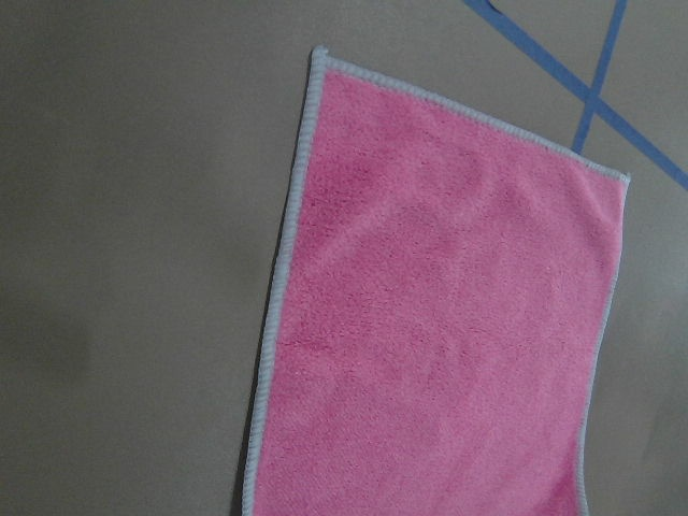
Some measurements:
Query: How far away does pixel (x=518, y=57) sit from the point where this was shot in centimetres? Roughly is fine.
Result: 28
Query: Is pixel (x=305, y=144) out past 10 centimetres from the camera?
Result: Yes
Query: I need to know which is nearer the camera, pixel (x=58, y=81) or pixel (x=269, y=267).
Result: pixel (x=58, y=81)
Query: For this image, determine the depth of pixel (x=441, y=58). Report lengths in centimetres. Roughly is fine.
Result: 25
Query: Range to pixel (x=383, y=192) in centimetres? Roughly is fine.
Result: 24
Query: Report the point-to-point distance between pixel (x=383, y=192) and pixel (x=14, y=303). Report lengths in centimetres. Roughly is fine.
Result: 16
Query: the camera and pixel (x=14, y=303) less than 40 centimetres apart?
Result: Yes
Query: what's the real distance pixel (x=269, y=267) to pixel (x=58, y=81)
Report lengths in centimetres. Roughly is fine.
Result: 10
